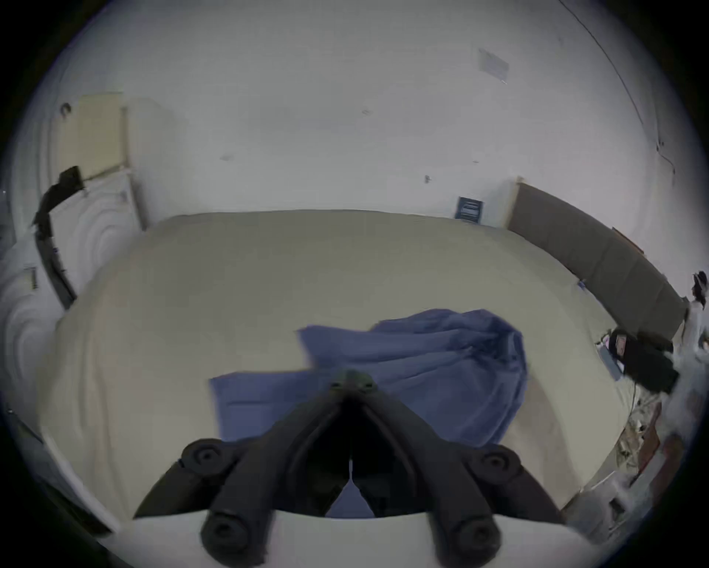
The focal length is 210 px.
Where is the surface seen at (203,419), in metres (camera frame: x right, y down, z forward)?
(-0.207, 0.185, 0.197)

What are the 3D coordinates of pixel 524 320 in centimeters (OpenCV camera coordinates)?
(39.9, 8.4, 38.6)

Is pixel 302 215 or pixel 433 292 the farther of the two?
pixel 302 215

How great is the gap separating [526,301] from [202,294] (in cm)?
81.4

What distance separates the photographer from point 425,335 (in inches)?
12.82

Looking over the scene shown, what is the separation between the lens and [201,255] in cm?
54.4

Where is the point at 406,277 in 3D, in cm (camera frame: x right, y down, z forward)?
(12.6, -1.7, 49.9)

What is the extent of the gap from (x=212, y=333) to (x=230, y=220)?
713mm

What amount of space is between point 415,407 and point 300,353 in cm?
18.5

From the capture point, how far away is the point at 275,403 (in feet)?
0.764

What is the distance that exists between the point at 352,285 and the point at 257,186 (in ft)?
2.528

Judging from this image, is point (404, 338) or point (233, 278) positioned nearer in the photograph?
point (404, 338)

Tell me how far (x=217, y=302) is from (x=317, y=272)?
240mm

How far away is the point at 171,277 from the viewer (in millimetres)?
440

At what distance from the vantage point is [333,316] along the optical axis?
37.9 cm

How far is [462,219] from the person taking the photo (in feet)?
3.498

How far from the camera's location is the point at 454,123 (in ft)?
2.506

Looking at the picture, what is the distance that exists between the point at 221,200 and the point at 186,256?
486 mm

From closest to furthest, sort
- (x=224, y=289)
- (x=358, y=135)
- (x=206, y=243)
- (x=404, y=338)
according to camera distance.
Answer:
(x=404, y=338) < (x=224, y=289) < (x=206, y=243) < (x=358, y=135)

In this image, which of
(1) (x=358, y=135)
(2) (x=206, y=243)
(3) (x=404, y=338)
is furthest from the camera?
(1) (x=358, y=135)

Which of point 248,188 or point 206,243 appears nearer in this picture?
point 206,243

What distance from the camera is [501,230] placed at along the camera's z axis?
970 mm

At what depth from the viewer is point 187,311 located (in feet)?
1.148
